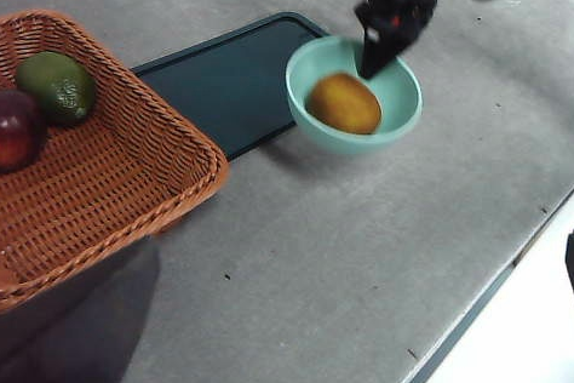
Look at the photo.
(1) A horizontal scan of the image sees the green fruit at (55,86) before the orange-brown fruit. At which edge, left or right, does the scan finish?
A. right
B. left
Solution: A
(2) Turn the picture a quarter turn counterclockwise: would the orange-brown fruit be above or below the green fruit at (55,86)?
A. below
B. above
Solution: B
(3) After mirroring the image top-to-bottom, is the bowl at (385,132) on the left or right side?
A. left
B. right
Solution: B
